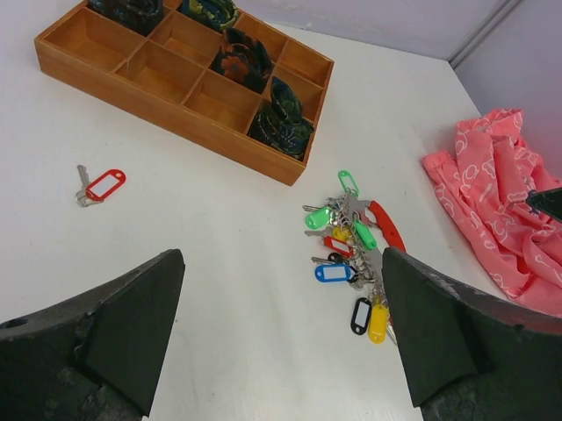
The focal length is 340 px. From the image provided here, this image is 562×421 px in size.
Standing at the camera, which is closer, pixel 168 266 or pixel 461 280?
pixel 168 266

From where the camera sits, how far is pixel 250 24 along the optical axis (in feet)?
1.829

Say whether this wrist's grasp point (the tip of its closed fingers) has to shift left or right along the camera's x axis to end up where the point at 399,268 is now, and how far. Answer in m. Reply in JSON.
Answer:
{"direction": "right", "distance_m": 0.043}

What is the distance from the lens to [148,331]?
0.110 m

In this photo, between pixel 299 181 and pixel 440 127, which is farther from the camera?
pixel 440 127

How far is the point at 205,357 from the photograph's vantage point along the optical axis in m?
0.338

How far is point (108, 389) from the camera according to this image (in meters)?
0.085

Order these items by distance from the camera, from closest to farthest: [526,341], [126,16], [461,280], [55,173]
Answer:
[526,341]
[55,173]
[126,16]
[461,280]

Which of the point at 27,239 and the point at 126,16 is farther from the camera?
the point at 126,16

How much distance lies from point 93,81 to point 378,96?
1.645 feet

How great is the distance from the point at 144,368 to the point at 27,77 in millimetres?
447

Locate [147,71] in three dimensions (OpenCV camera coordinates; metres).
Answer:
(-0.191, -0.191, 0.469)

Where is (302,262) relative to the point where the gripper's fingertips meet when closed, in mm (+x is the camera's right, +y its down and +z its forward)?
(23, 48, 284)

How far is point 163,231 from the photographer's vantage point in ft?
1.250

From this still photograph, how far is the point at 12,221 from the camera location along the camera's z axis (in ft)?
1.072

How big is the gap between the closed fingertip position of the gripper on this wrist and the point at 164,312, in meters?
0.052

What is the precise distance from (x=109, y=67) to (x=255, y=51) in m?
0.199

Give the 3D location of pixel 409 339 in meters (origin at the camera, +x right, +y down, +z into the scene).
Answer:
(0.042, 0.044, 0.116)

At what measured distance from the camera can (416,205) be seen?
1.870 feet

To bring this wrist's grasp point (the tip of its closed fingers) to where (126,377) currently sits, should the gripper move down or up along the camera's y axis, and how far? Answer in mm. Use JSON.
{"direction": "down", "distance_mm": 27}

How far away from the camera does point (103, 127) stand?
0.412 meters

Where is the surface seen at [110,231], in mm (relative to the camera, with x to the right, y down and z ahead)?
(-185, 23, 358)

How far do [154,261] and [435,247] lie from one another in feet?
1.661

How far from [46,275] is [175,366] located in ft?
0.482

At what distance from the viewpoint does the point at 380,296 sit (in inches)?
17.75

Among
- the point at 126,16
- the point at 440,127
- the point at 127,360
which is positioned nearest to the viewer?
the point at 127,360

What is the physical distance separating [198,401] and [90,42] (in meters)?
0.455
